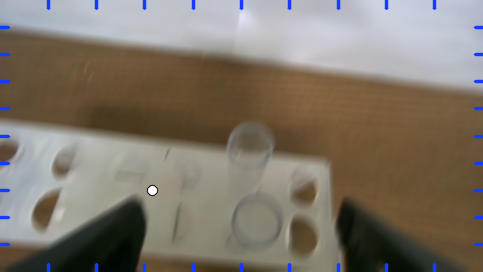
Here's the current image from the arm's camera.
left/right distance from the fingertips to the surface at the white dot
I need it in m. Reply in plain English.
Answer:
0.04 m to the left or so.
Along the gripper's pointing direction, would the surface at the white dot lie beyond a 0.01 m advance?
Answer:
Yep
